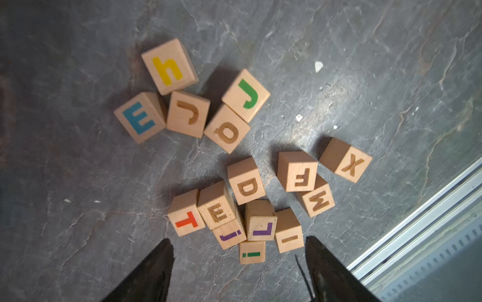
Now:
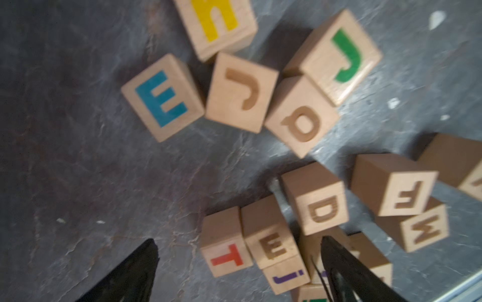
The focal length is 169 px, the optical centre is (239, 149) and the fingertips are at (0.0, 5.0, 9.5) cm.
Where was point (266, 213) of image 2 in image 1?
[214, 192]
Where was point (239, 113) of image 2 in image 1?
[187, 126]
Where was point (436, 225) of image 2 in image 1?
[325, 198]
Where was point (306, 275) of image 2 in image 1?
[243, 234]
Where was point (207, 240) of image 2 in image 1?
[173, 209]
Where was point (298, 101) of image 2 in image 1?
[223, 119]
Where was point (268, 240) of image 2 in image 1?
[214, 208]
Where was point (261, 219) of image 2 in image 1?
[210, 195]
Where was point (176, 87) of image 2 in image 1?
[148, 111]
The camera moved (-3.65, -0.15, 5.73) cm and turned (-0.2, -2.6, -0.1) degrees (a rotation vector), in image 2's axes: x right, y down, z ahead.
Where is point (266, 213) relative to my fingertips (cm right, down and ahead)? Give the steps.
Match in image 1: (214, 192)
Lens distortion: small
With the camera's turn undone = (214, 192) rotated by (0.2, 2.6, 0.1) degrees = (222, 191)
Disparity in x = 222 - 266 = -44 px
Pixels from centre = 222 - 239 = -17 px
Depth = (focal length · move right - pixels from centre · move ahead) / disparity = (169 · (-3.65) - (-17) · 5.73) / (-44) = (-616.85 - (-97.41)) / (-44) = -519.44 / (-44) = 11.8 cm
Right of the camera ≈ 1.9 cm
Down from the camera ≈ 4.2 cm
From the fingertips = (right, down, depth) - fingertips = (1.9, 4.2, 11.8) - (0.0, 5.0, 9.5) = (1.9, -0.8, 2.3) cm
Between the fingers? no
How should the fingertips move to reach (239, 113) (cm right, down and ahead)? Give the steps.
Match in image 1: (187, 126)
Lens distortion: small
With the camera's turn undone = (187, 126) rotated by (0.2, 2.6, 0.1) degrees = (195, 126)
Disparity in x = 195 - 239 = -44 px
Pixels from centre = 195 - 239 = -44 px
Depth = (focal length · move right - pixels from centre · move ahead) / disparity = (169 · (-3.65) - (-44) · 5.73) / (-44) = (-616.85 - (-252.12)) / (-44) = -364.73 / (-44) = 8.3 cm
Right of the camera ≈ 0.0 cm
Down from the camera ≈ -1.6 cm
From the fingertips = (right, down, depth) - fingertips = (0.0, -1.6, 8.3) - (0.0, 5.0, 9.5) = (0.0, -6.6, -1.2) cm
Between the fingers? no
